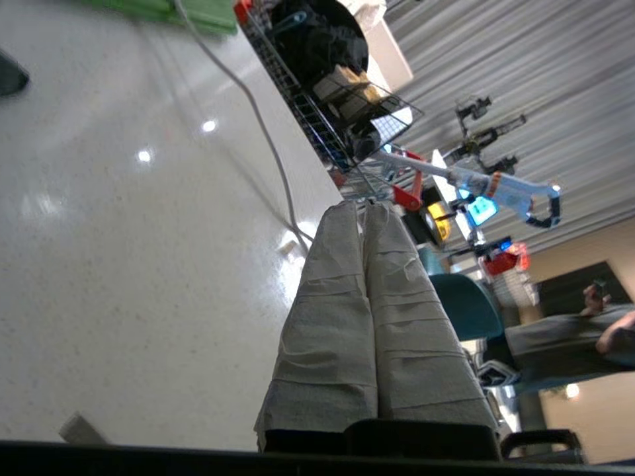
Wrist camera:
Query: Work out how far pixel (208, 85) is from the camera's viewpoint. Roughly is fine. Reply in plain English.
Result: About 0.5m.
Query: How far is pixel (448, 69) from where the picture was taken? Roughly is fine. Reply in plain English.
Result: That's 3.8m.
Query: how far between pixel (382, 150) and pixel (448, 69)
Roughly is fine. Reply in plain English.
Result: My estimate is 3.0m.
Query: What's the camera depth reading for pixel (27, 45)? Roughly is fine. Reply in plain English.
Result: 0.3m or so.
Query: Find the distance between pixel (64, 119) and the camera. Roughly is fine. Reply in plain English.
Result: Looks like 0.3m.
